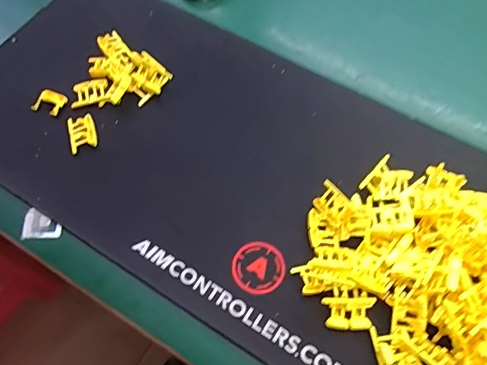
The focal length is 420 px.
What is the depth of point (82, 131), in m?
0.435
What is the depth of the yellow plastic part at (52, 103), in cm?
45.5
